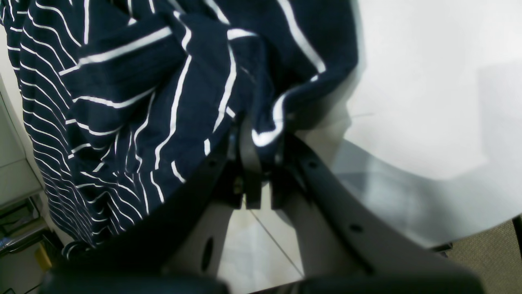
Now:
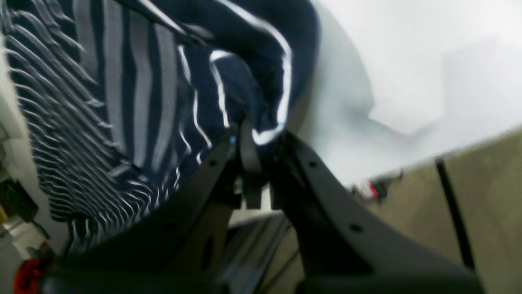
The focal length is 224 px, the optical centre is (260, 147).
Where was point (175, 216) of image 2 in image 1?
on the gripper
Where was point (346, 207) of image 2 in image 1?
on the gripper
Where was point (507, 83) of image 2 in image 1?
out of view
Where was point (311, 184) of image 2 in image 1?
on the gripper
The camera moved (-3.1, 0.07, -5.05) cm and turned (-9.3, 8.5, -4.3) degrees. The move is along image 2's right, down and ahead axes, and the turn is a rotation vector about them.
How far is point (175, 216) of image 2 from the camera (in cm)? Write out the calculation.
Same point in image 1: it moves with the camera, so can't triangulate
Depth ≈ 6.0 cm
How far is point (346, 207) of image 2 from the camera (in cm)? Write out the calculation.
Same point in image 1: it moves with the camera, so can't triangulate
Depth ≈ 6.3 cm
